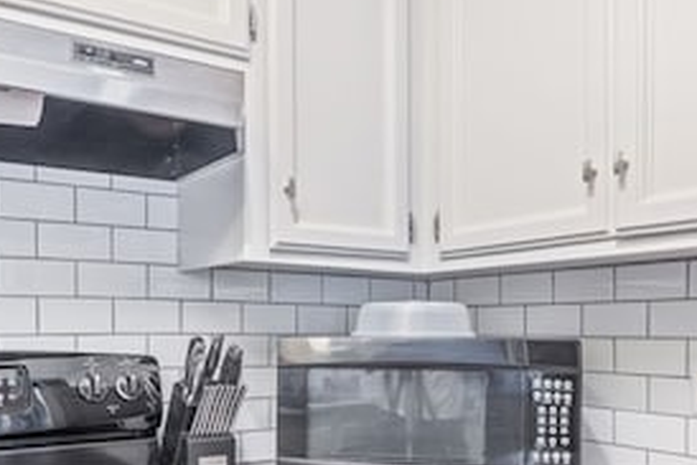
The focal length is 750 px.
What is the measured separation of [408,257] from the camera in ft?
5.30

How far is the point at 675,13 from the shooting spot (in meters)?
1.24

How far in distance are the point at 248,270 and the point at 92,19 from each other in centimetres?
64

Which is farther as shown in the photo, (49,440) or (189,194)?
(189,194)

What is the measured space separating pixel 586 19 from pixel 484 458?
30.6 inches

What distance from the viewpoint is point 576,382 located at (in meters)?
1.31

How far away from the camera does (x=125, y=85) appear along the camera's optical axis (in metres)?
1.20

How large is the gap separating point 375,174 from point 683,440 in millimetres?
798

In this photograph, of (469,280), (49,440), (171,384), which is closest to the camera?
(49,440)

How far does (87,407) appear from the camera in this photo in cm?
130

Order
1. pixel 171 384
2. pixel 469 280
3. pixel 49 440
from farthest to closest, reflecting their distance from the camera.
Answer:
1. pixel 469 280
2. pixel 171 384
3. pixel 49 440

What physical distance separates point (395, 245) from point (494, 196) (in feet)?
0.74

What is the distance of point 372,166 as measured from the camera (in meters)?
1.57

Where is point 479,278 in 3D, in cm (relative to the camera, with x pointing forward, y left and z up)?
(189, -32, -12)

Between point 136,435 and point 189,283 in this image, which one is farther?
point 189,283

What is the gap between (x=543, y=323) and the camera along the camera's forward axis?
173cm

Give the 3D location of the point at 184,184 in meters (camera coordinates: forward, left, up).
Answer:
(1.63, 0.36, 0.10)

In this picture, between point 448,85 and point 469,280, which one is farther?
point 469,280

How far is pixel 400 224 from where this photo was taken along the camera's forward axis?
159cm

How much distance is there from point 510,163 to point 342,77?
0.37 metres

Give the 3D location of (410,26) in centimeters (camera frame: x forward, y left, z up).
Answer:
(166, -12, 42)

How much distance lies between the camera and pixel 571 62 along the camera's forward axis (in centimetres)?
138

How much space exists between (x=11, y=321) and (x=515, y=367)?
0.96 meters
